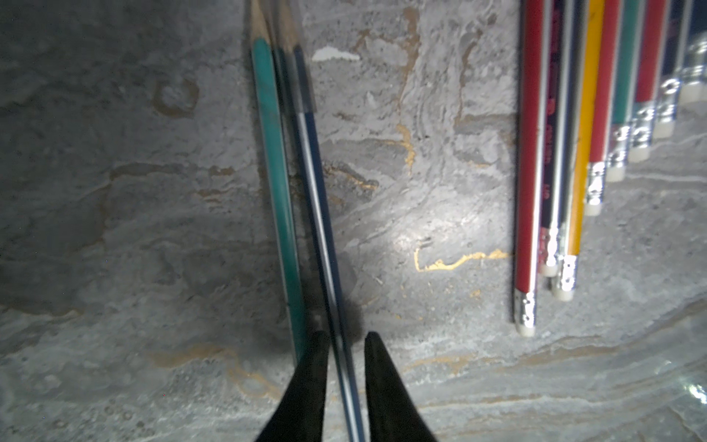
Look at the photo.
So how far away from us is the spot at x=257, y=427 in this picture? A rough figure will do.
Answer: 11 cm
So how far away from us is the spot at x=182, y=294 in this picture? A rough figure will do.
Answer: 9 cm
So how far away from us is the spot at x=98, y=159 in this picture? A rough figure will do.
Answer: 8 cm
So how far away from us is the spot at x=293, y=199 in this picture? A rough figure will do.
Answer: 9 cm
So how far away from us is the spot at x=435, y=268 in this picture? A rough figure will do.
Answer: 10 cm
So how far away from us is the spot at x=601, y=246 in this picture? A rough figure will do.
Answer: 10 cm
